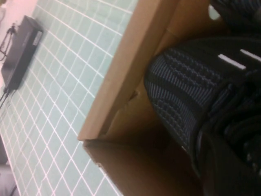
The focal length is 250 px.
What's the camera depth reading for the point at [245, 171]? 1.9 in
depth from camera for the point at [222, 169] 2.0 in
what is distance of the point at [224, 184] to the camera 1.9 in
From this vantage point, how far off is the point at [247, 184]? 1.9 in
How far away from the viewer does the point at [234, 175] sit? 1.9 in
